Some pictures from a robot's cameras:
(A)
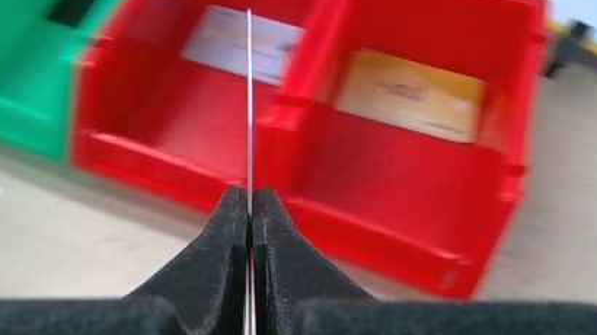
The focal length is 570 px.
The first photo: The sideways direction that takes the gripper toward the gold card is right.
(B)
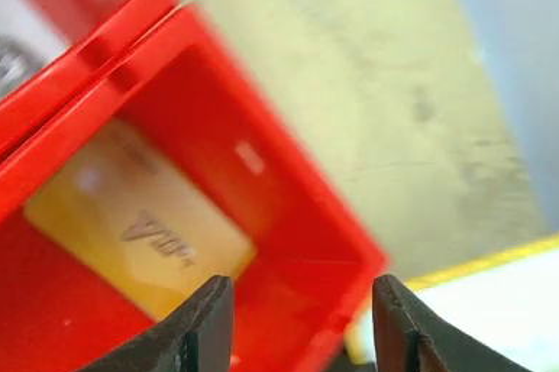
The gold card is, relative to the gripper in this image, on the left.
